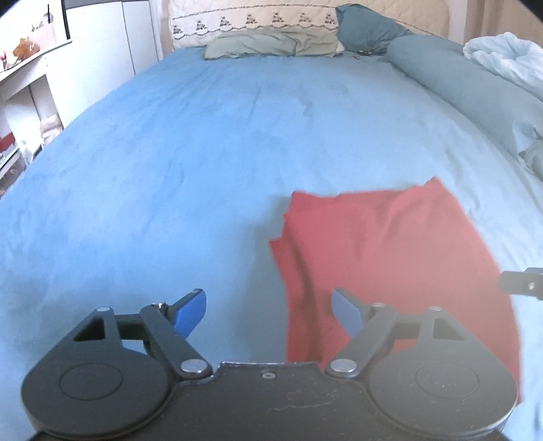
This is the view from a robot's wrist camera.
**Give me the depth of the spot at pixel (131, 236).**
approx. 251mm

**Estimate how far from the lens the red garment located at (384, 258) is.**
approx. 201mm

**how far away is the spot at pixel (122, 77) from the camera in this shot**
approx. 978mm

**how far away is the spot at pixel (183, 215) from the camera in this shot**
approx. 269mm

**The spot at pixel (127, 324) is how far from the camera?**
approx. 84mm

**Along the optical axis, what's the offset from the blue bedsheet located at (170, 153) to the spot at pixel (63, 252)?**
approx. -127mm

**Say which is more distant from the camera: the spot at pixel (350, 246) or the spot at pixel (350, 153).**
the spot at pixel (350, 153)

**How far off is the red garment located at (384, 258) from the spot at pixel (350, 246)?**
approx. 32mm

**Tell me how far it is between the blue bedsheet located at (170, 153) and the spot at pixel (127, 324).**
approx. 340mm

